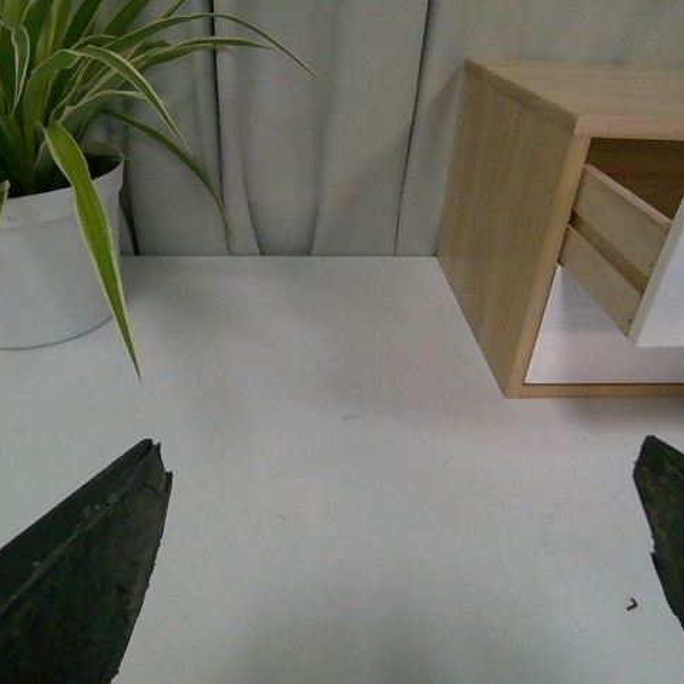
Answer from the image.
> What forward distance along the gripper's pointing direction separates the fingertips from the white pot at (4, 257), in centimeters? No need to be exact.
Roughly 31 centimeters.
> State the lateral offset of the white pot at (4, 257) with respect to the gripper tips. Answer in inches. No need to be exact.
10 inches to the left.
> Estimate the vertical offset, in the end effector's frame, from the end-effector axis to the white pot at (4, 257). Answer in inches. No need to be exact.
3 inches down.
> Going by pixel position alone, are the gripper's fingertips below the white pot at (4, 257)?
Yes.
